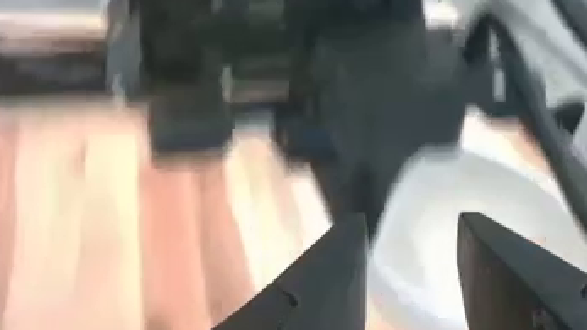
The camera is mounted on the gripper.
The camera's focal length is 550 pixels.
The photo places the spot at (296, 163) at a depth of 25 centimetres.
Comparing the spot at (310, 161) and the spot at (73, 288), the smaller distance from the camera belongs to the spot at (310, 161).
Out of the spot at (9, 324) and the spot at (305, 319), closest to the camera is the spot at (305, 319).
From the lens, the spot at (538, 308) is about 7 centimetres away.
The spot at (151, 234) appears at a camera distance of 46 centimetres.
